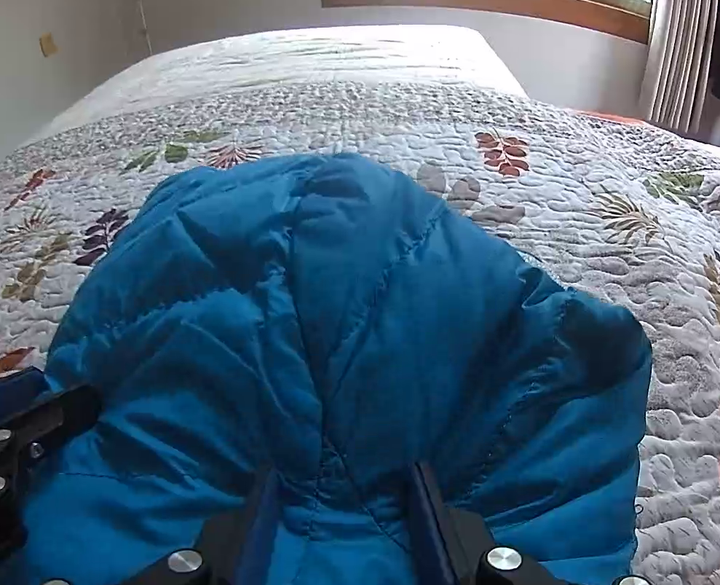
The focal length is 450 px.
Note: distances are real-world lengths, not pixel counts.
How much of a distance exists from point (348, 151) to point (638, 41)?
1945mm

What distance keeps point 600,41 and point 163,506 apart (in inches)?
85.29

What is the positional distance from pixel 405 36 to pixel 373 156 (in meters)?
0.705

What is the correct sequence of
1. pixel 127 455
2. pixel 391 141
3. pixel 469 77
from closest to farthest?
pixel 127 455 → pixel 391 141 → pixel 469 77

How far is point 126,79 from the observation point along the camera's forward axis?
932mm

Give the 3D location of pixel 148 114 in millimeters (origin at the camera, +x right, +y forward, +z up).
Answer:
(-326, 616, 294)

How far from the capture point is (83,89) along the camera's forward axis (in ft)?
4.945

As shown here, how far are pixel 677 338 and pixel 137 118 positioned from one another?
737 mm

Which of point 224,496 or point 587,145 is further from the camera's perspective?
point 587,145

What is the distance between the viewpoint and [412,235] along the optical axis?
15.3 cm

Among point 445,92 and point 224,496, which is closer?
point 224,496

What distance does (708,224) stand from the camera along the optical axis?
0.386 m

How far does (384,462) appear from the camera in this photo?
0.115 m

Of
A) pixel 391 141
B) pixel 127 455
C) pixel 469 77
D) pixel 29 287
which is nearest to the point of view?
pixel 127 455

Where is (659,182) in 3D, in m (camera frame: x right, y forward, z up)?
(0.356, 0.440, 0.147)

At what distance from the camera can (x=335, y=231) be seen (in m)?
0.151

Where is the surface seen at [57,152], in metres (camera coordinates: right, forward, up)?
(-0.472, 0.573, 0.245)

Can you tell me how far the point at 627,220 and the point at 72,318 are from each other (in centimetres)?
38.6

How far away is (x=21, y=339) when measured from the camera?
0.267 meters

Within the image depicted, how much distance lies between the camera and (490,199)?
1.154ft

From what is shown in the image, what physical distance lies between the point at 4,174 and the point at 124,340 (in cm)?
72.0

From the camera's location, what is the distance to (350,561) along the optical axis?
95 mm
